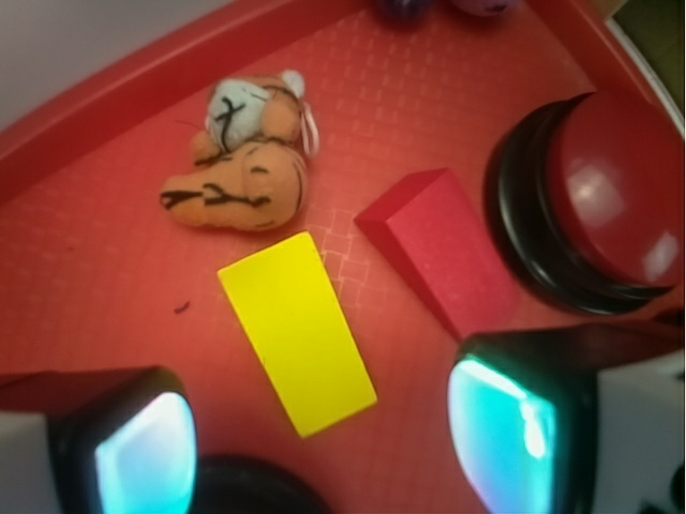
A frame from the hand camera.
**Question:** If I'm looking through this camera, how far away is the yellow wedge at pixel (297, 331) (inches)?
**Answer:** That's 4.4 in.

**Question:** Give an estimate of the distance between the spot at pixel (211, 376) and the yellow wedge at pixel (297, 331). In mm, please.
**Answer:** The distance is about 40 mm.

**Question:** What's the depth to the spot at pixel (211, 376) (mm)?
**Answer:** Close to 126 mm.

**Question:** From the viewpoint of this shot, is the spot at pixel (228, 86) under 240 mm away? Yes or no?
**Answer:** Yes

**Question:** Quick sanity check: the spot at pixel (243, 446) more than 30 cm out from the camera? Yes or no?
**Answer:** No

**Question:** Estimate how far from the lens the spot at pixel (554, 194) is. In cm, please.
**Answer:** Somewhere near 11.1 cm.

